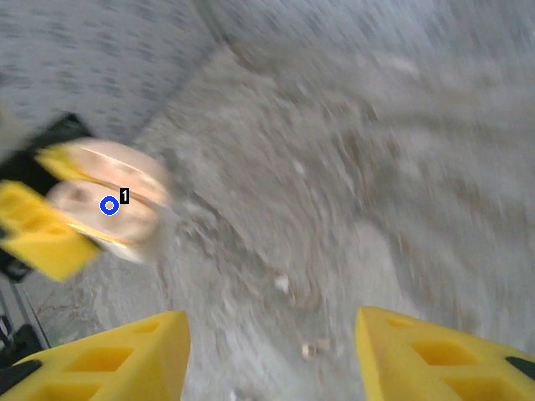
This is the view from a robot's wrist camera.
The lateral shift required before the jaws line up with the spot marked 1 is 7.3 centimetres left.
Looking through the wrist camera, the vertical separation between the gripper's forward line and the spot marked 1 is 0.7 centimetres up.
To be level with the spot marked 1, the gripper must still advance 6.1 centimetres.
